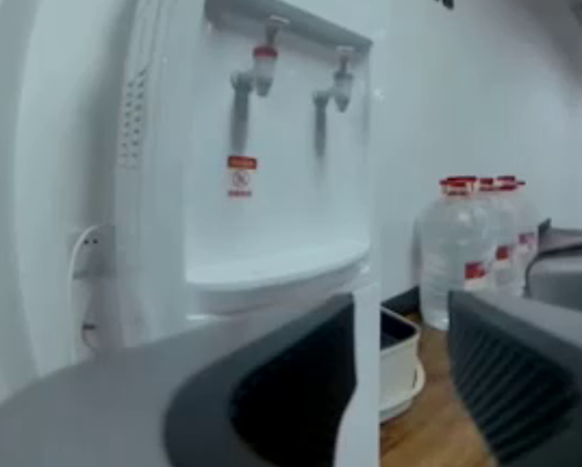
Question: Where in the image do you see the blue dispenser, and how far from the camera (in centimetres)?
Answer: I don't see any blue dispenser in this image.

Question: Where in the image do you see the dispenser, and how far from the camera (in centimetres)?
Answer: (250, 168), 35.9 cm

